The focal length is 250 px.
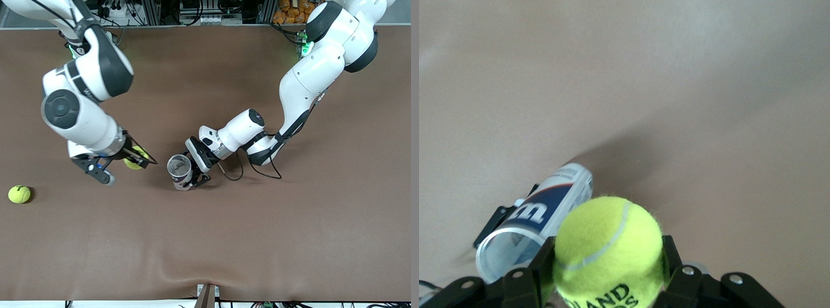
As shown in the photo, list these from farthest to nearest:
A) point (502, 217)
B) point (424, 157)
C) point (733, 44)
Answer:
point (424, 157)
point (733, 44)
point (502, 217)

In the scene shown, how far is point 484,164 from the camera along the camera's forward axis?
0.427 m

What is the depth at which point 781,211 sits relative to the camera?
1.411 feet

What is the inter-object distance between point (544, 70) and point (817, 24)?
40.7 cm

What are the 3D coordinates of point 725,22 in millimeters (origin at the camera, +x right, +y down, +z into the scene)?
(146, -194, 360)

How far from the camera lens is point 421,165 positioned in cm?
43.1

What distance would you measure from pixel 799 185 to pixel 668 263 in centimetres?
40.3

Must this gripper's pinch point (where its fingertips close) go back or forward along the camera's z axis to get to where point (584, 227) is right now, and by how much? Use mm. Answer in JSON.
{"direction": "back", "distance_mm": 37}

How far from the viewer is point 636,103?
0.393 metres

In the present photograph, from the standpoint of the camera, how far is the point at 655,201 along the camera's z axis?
433 mm

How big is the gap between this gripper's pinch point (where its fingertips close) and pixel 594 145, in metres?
0.263

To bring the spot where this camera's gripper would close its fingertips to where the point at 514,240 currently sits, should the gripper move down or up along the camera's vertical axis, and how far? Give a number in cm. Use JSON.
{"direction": "down", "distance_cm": 3.7}

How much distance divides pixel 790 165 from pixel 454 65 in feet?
1.857

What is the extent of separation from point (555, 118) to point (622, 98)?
0.371 feet

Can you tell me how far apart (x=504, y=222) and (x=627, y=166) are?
0.709ft

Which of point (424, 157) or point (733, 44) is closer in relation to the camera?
point (733, 44)

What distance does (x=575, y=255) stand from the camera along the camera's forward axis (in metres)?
0.120

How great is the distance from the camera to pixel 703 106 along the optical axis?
39.1 cm

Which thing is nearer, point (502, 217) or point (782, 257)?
point (502, 217)

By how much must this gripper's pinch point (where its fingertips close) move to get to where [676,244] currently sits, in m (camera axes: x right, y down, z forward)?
(0.104, 0.103, 0.289)

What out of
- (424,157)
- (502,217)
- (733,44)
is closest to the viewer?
(502,217)

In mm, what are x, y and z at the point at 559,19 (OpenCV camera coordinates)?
(-98, -202, 366)

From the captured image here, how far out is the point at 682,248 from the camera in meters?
0.455

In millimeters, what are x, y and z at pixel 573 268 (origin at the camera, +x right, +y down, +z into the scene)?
(-25, 54, 118)

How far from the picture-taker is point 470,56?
0.384m

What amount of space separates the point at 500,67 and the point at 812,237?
60.4cm

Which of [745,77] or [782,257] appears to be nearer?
[745,77]
